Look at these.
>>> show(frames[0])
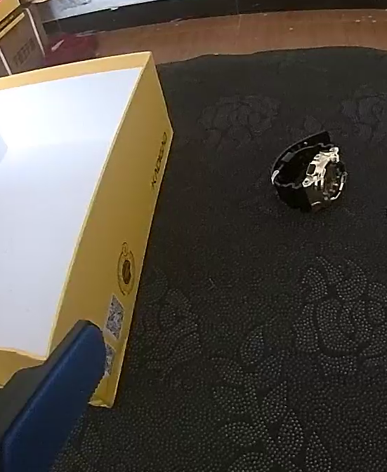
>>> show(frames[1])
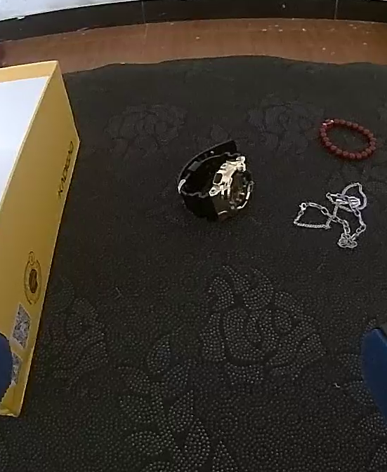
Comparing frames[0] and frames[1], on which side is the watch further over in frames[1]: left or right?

Left.

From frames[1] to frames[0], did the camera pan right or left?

Left.

